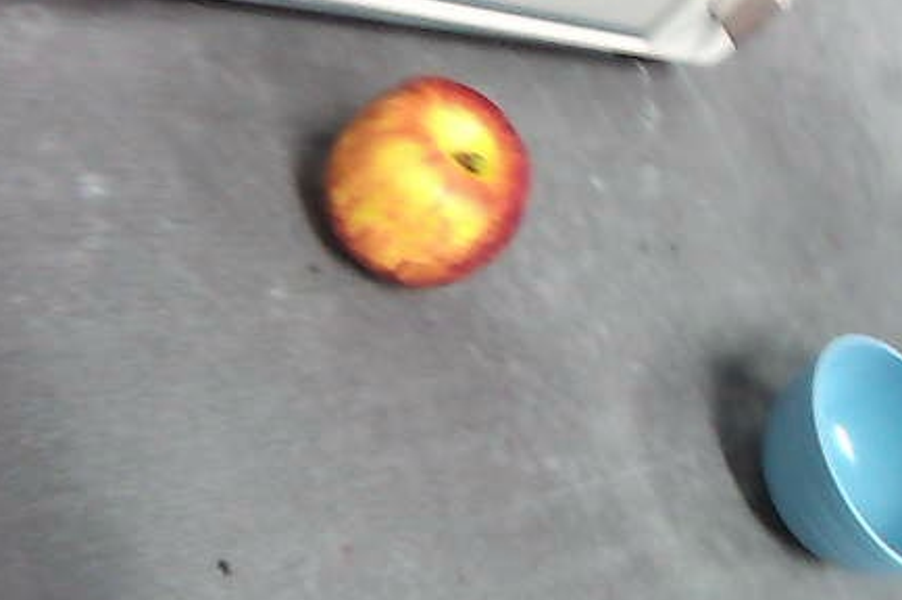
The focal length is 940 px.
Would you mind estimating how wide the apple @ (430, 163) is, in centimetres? approximately 7.8 centimetres
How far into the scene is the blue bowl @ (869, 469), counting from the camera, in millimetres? approximately 506 millimetres
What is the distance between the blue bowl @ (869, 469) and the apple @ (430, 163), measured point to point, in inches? approximately 12.0 inches
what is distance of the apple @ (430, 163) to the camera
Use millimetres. approximately 330 millimetres
